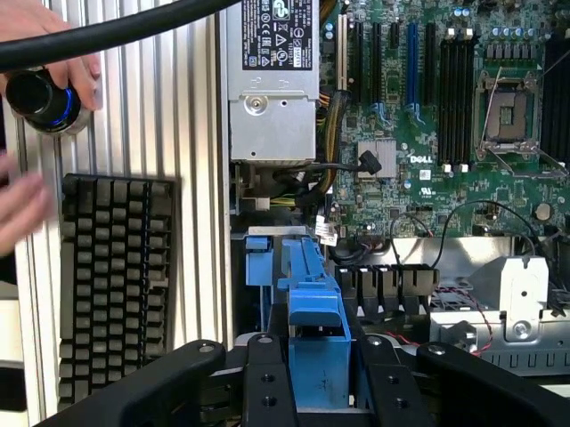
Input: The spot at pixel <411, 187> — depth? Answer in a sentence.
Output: The z-distance from the camera to the spot at pixel <411, 187> is 16.5 inches.
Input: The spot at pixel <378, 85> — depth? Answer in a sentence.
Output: The z-distance from the camera to the spot at pixel <378, 85> is 15.6 inches.
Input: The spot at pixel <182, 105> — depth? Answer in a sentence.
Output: The z-distance from the camera to the spot at pixel <182, 105> is 16.5 inches.
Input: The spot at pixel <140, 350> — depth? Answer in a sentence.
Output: The z-distance from the camera to the spot at pixel <140, 350> is 16.1 inches.
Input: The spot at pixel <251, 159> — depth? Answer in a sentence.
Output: The z-distance from the camera to the spot at pixel <251, 159> is 10.3 inches.
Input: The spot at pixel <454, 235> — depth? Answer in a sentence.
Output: The z-distance from the camera to the spot at pixel <454, 235> is 16.8 inches.
